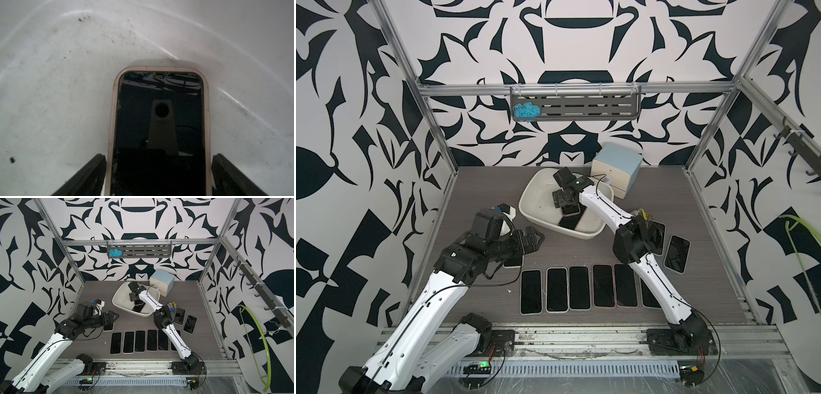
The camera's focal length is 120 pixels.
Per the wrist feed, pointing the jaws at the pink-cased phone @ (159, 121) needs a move up.
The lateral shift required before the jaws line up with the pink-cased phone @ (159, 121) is 0.5 cm to the left.
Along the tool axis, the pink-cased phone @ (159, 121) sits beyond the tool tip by 1.5 cm.
